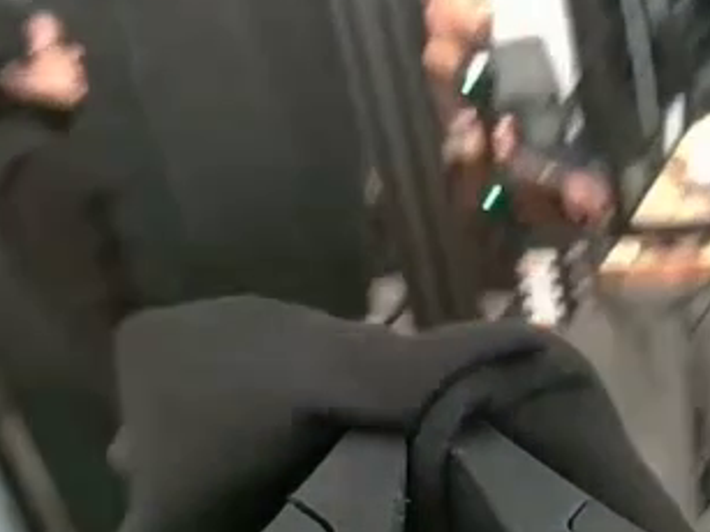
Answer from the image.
1. distance camera pixel <607, 267>
Round it.
5ft
2. How far would I have to move to get from pixel <685, 482> to pixel <42, 271> in a straight line? Round it.
6ft
3. What's the camera depth reading for pixel <685, 482>? Round it.
5ft
4. Please determine how far apart pixel <17, 327> and pixel <98, 95> are. Round it.
3ft
5. Distance from camera to pixel <98, 95>: does it exceed 5ft? True or false?
true
6. Depth of pixel <17, 327> minus depth of pixel <523, 526>? Round it.
7ft
